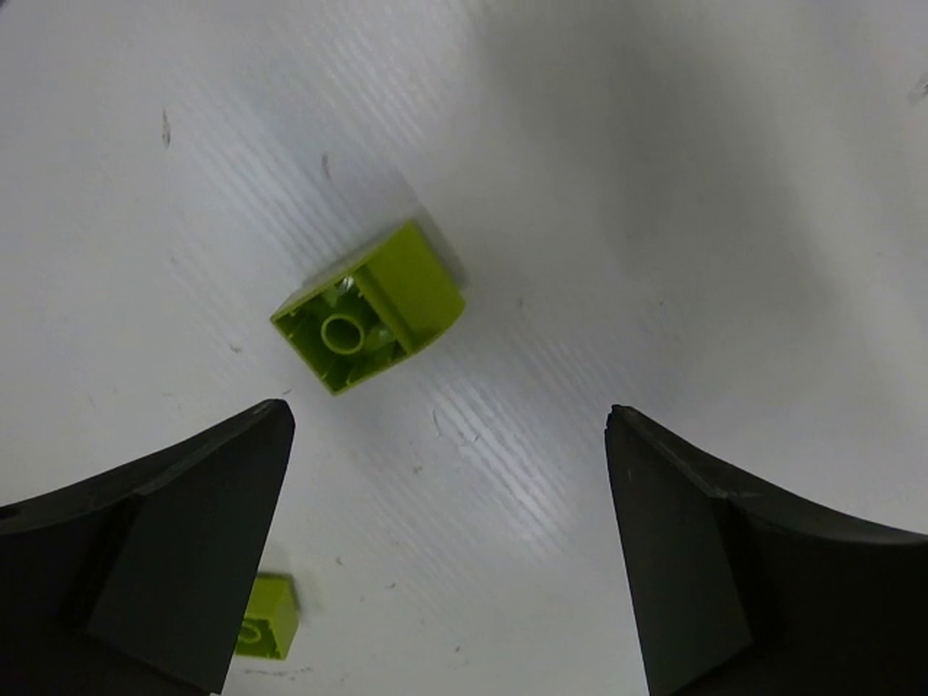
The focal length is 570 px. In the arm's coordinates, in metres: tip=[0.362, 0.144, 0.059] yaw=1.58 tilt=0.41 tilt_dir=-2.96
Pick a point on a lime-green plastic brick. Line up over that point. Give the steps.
Lime-green plastic brick: pixel (374, 311)
Spot straight below the gripper: (458, 338)
Error right in the image ≈ -0.023 m
Error up in the image ≈ 0.017 m
Image right, in the arm's axes = (cos(yaw), sin(yaw)) = (cos(1.58), sin(1.58)) = (-0.009, 1.000)
Image up, in the arm's axes = (-sin(yaw), cos(yaw)) = (-1.000, -0.009)
Move = error right × image right + error up × image up = -0.023 × (-0.009, 1.000) + 0.017 × (-1.000, -0.009) = (-0.017, -0.023) m
New position = tip + move = (0.362, 0.144) + (-0.017, -0.023) = (0.345, 0.121) m
Distance to move = √((-0.017)² + (-0.023)²) = 0.029 m
Already lined up (within 0.02 m)? 0.029 ≥ 0.02, so no
